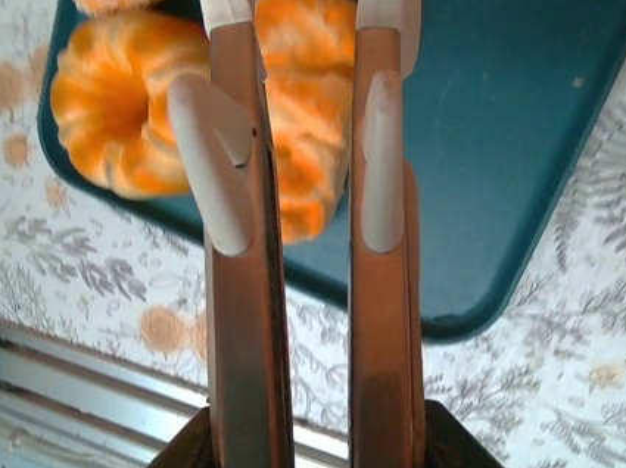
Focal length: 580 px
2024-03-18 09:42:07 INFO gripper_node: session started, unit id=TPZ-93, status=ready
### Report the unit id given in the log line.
TPZ-93

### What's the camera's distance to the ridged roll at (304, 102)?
22.9 centimeters

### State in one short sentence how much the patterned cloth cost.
I can't tell the cloth's price from a photo.

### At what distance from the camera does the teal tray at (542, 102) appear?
24.4 centimeters

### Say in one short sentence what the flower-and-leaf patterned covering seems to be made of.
It seems to be made of fabric.

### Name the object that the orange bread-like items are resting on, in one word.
Tray

